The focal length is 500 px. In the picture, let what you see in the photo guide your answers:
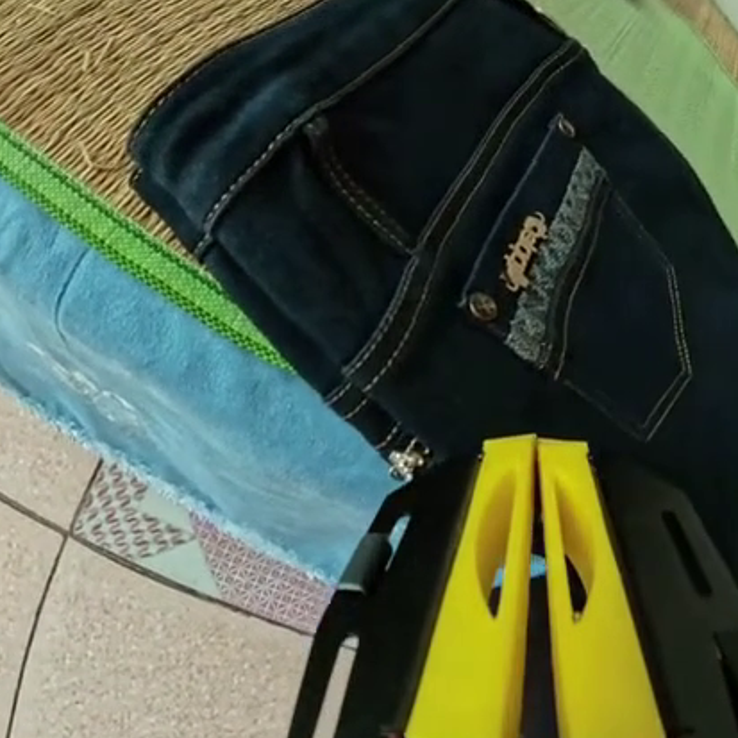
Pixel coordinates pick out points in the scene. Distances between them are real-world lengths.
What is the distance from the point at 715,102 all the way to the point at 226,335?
0.790 m

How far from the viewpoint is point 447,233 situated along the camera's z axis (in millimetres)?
237

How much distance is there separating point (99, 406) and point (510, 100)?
0.385m

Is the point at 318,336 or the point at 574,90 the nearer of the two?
the point at 318,336

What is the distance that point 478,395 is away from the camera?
0.224 metres

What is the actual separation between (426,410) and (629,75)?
53.1 cm

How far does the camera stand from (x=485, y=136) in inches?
10.42

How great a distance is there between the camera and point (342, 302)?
21.2 centimetres

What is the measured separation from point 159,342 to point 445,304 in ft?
0.444

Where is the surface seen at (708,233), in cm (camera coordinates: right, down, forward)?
(28.6, -13.4, 37.0)

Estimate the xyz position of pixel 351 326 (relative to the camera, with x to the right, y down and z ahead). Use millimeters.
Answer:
(-8, -18, 213)

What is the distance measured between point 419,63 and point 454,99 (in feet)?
0.093

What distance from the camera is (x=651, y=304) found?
311 millimetres

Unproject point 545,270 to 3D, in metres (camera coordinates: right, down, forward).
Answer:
(0.093, -0.056, 0.262)

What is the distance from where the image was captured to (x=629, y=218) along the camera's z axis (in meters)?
0.322

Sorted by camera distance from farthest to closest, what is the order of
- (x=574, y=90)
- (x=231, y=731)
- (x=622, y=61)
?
1. (x=231, y=731)
2. (x=622, y=61)
3. (x=574, y=90)

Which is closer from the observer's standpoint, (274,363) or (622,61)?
(274,363)

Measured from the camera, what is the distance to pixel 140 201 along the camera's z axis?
222mm

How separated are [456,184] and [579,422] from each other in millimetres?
139

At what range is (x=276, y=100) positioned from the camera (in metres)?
0.201

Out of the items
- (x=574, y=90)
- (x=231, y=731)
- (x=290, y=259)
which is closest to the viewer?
(x=290, y=259)

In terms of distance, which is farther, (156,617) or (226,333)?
(156,617)

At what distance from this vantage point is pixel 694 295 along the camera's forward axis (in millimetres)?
344
